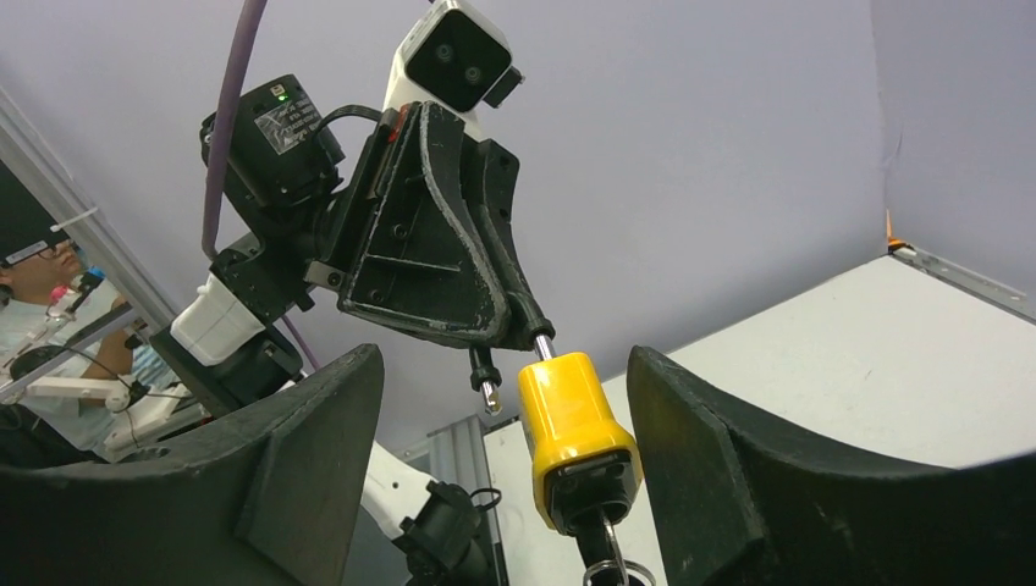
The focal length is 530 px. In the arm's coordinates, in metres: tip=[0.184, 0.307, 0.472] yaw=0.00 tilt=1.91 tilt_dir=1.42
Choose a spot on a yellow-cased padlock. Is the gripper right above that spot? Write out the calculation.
Yellow-cased padlock: pixel (572, 427)
Where the gripper would land: below the picture
Gap right in the picture ~ 0.014 m
Gap up in the picture ~ -0.024 m (as if seen from straight overhead; perspective puts the point's pixel above the landing spot)
Picture right, in the arm's axes = (cos(yaw), sin(yaw)) = (cos(0.00), sin(0.00)) = (1.000, 0.000)
Picture up, in the arm's axes = (-sin(yaw), cos(yaw)) = (0.000, 1.000)
Move = gap right * picture right + gap up * picture up = 0.014 * (1.000, 0.000) + (-0.024) * (0.000, 1.000) = (0.014, -0.024) m
Goal = tip + move = (0.184, 0.307) + (0.014, -0.024) = (0.198, 0.283) m
Distance to move = sqrt(0.014**2 + (-0.024)**2) = 0.028 m
Lined up (within 0.02 m)? 0.028 >= 0.02, so no
